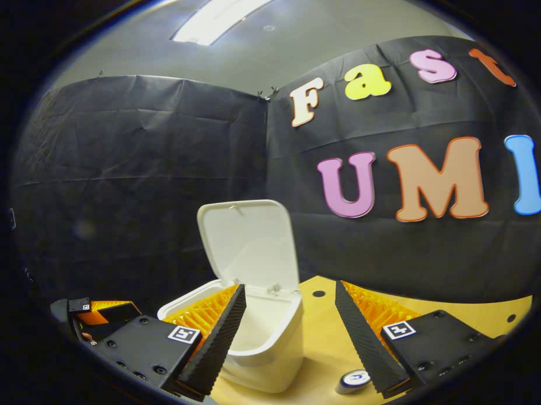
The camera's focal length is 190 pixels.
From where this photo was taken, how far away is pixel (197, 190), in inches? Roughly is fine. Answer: 43
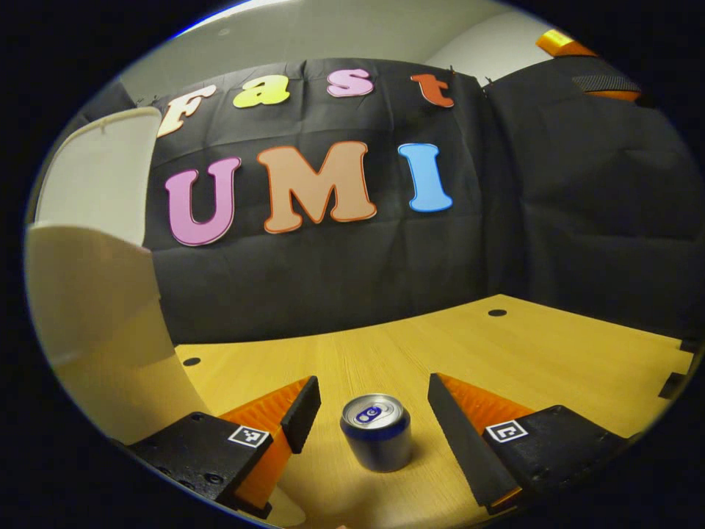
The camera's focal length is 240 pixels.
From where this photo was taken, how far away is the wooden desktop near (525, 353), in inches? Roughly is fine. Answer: 12
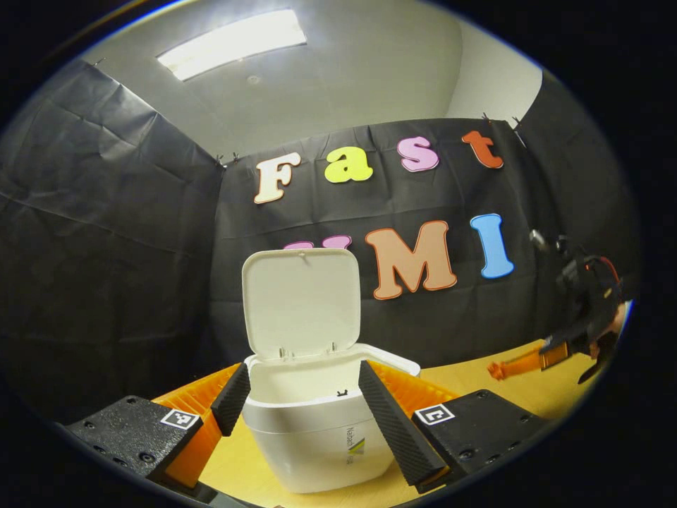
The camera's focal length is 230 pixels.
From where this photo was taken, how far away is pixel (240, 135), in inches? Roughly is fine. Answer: 69
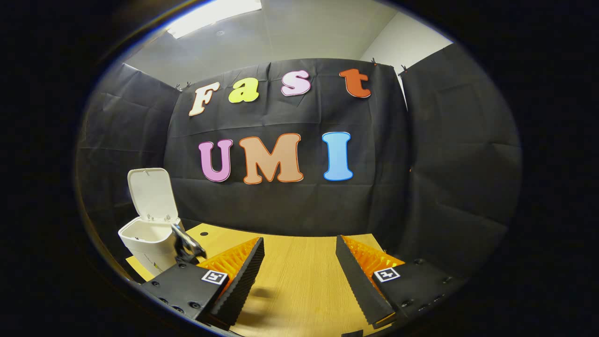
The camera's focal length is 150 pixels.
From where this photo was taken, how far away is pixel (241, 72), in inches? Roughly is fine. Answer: 33
